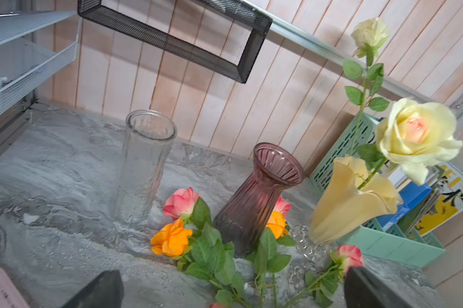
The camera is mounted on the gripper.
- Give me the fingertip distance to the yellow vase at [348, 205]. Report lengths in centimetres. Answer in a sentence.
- The yellow vase at [348, 205] sits 43.2 centimeters from the gripper's fingertips.
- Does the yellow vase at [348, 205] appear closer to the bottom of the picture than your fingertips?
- No.
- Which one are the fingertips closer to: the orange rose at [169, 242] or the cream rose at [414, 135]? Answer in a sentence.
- Comparing the orange rose at [169, 242] with the cream rose at [414, 135], the fingertips are nearer to the cream rose.
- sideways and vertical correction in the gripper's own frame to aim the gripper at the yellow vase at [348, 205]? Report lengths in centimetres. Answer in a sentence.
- To center the yellow vase at [348, 205] on the tool axis, the gripper moves 22.4 centimeters right and 22.2 centimeters down.
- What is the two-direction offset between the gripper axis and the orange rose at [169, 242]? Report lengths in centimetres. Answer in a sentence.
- The sideways and vertical offset from the gripper's axis to the orange rose at [169, 242] is 10.7 centimeters left and 23.4 centimeters down.
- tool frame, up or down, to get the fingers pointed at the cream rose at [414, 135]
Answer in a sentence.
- In gripper coordinates, the vertical direction toward the cream rose at [414, 135] is down.
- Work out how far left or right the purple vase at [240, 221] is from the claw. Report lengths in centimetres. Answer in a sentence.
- Laterally, the purple vase at [240, 221] lies away from the gripper tips by 1.3 centimeters right.
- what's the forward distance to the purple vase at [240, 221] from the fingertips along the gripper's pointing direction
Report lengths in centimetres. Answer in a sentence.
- In the pointing direction, the distance still to close between the jaws and the purple vase at [240, 221] is 26.4 centimeters.
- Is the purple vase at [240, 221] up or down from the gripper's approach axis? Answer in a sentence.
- In the end effector's frame, pointing straight at the purple vase at [240, 221] requires the gripper to move down.
